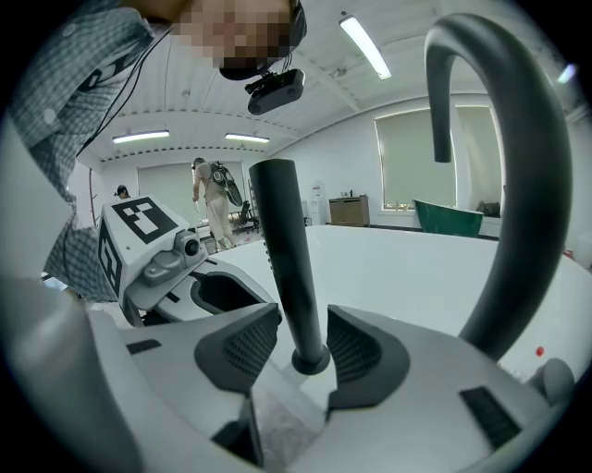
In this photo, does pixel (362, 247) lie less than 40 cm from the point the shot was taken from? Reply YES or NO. NO
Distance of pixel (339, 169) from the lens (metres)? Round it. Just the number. 3.50
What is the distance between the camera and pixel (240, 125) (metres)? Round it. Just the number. 2.81
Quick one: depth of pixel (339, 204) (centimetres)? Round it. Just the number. 324
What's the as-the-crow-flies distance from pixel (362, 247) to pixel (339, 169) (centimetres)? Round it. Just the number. 353
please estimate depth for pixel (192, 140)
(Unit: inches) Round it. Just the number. 119
